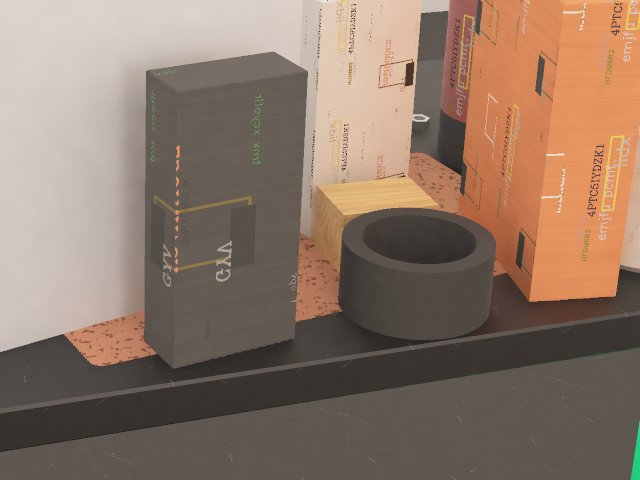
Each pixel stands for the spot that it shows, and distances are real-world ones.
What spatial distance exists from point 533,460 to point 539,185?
122.6 centimetres

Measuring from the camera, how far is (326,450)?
7.385 ft

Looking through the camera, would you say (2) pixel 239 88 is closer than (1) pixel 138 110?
Yes

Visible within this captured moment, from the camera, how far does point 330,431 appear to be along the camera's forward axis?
7.532ft

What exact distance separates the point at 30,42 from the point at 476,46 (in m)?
0.370

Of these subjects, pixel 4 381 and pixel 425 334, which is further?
pixel 425 334

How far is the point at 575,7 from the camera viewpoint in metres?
1.030

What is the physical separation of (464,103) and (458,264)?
28.1 cm

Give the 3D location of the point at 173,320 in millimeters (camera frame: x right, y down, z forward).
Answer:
(-88, 48, 994)

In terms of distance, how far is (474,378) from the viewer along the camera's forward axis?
8.044ft

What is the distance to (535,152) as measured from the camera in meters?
1.089

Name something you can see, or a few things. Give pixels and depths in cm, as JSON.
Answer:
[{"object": "box", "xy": [222, 205], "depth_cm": 98.0}]

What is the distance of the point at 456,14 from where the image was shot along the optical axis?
128.8 centimetres

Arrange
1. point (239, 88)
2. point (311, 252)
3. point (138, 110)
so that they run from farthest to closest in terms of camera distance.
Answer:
point (311, 252) → point (138, 110) → point (239, 88)

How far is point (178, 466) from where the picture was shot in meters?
2.196

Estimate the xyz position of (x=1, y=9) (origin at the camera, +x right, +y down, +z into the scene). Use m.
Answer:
(-0.179, -0.130, 0.931)

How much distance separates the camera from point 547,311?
110.6cm

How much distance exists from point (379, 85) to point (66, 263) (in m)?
0.279
